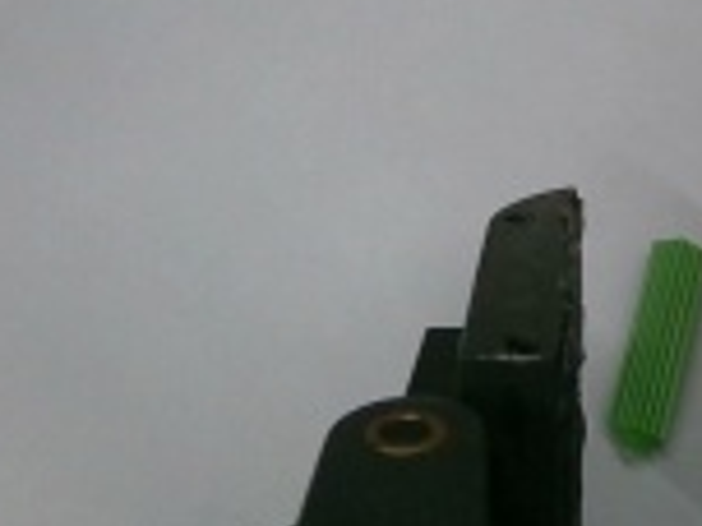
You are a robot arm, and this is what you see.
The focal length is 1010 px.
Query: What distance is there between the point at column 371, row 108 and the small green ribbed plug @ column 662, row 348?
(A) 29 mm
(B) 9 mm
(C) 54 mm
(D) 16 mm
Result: (C) 54 mm
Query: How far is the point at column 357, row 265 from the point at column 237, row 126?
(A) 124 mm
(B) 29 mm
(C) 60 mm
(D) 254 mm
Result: (B) 29 mm
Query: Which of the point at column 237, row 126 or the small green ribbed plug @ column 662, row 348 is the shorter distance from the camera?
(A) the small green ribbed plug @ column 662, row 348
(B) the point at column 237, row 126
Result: (A) the small green ribbed plug @ column 662, row 348
